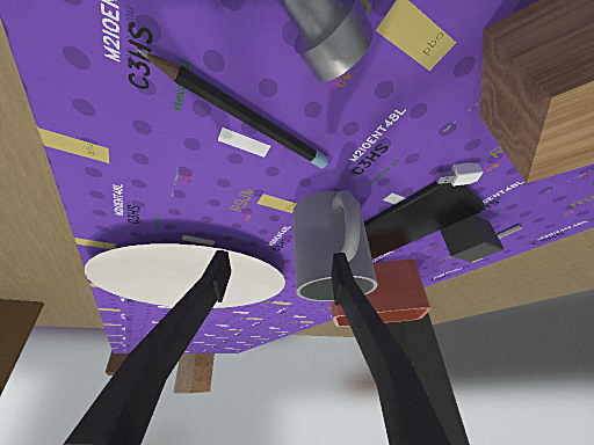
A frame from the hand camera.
- further back: the cube at (471, 239) or the mug at (326, 239): the cube
- distance camera to the plug at (460, 174): 200 millimetres
- the phone at (420, 216) camera depth: 255 millimetres
